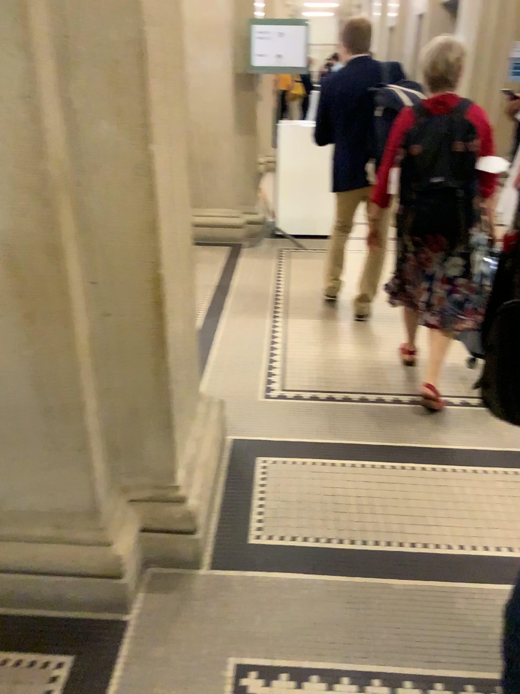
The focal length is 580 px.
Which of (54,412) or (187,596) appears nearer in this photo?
(54,412)

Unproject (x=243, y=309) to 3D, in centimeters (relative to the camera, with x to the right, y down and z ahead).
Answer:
(-12, -24, 388)

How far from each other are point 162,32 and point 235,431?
1611 millimetres

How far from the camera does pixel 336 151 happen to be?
3412 mm

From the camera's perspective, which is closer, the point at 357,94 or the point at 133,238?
the point at 133,238

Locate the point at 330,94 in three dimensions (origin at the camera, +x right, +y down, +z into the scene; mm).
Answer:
(398, -1435, 3309)

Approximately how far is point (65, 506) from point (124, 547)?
209mm

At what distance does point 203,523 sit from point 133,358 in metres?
0.71

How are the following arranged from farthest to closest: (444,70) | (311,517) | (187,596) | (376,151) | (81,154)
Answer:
(376,151) → (444,70) → (311,517) → (187,596) → (81,154)

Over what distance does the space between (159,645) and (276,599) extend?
0.37 meters

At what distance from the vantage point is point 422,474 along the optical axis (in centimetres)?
231

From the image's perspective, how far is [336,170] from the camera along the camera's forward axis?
11.2 feet

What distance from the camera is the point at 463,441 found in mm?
2502

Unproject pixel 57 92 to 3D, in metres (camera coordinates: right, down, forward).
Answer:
(-0.47, -0.58, 1.31)

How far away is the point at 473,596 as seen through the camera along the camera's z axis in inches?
69.5

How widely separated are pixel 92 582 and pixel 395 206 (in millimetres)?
1883

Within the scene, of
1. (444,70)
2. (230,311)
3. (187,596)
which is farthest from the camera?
(230,311)

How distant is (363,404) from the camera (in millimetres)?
2785

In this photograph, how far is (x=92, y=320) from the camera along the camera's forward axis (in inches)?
62.1

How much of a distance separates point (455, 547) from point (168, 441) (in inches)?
40.5

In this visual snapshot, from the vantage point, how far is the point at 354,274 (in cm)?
380

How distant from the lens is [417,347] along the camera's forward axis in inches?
129
